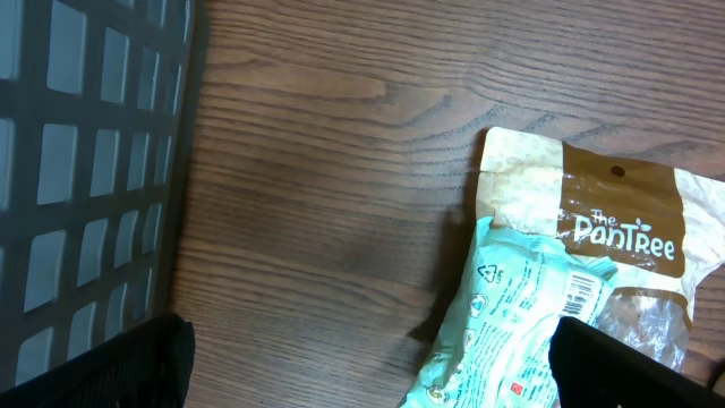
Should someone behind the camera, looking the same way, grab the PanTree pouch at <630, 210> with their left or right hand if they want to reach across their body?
left
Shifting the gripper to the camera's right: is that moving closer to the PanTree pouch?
yes
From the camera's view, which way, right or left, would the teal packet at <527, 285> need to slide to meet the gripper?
left
